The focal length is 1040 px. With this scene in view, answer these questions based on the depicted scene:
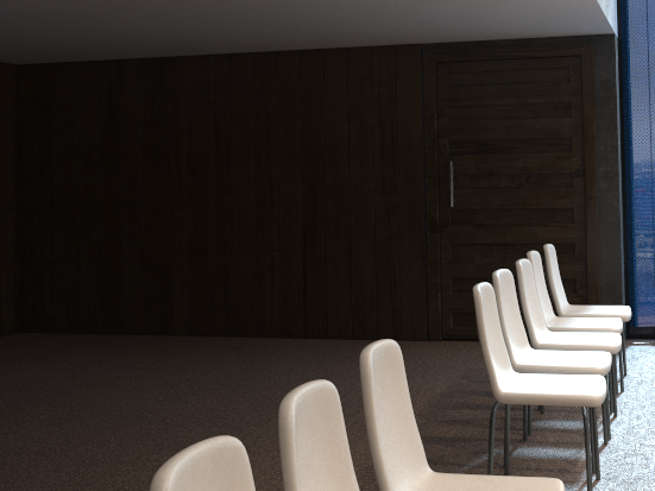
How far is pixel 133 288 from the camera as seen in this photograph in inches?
375

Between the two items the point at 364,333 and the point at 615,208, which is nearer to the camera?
the point at 615,208

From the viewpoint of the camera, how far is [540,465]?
4987mm

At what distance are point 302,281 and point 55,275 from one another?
7.83ft

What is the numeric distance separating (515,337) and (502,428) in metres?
0.69

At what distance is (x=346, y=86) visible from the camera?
873 cm

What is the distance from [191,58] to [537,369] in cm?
528

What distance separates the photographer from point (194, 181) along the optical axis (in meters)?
9.26

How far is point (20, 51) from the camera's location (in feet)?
28.8

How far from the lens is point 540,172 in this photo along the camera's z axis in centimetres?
830

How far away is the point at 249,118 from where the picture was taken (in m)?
9.05

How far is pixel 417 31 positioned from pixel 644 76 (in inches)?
76.2

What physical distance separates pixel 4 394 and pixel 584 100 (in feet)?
15.5

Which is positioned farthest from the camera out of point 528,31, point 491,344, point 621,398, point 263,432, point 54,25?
point 528,31

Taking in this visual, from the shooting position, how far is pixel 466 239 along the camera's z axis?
852 centimetres

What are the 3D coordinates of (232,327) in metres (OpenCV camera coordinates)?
(-0.81, 0.69, 9.24)

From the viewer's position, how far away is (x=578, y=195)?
8.19 m

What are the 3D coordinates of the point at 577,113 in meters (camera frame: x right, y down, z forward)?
(1.99, -1.05, 8.14)

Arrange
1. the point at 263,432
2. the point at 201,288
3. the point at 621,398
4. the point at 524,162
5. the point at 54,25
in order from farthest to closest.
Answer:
the point at 201,288, the point at 524,162, the point at 54,25, the point at 621,398, the point at 263,432

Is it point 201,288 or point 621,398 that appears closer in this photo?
point 621,398

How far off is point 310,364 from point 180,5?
283 cm

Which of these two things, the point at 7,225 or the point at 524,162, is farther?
the point at 7,225

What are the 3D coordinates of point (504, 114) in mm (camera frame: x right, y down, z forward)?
(1443, -1062, 8365)
